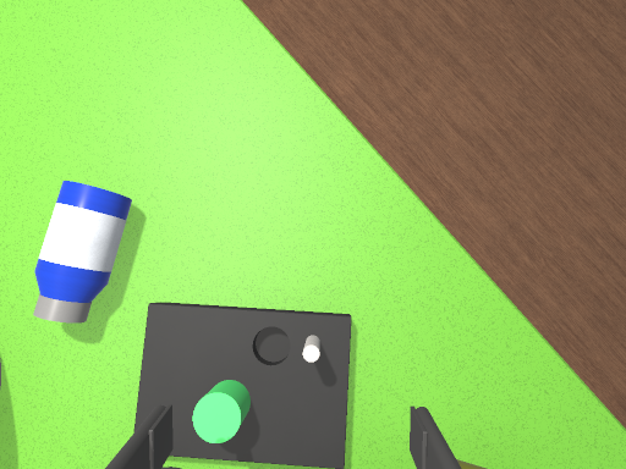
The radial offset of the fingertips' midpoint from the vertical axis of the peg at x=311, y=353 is 24 millimeters.
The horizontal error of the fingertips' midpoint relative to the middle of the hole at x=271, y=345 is 28 millimeters.
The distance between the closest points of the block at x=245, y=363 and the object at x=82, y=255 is 33 millimeters.
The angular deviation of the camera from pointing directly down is 8 deg.
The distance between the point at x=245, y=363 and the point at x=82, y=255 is 121 millimeters.
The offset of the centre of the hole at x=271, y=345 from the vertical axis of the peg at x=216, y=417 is 43 millimeters.
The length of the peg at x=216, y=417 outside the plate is 29 millimeters.
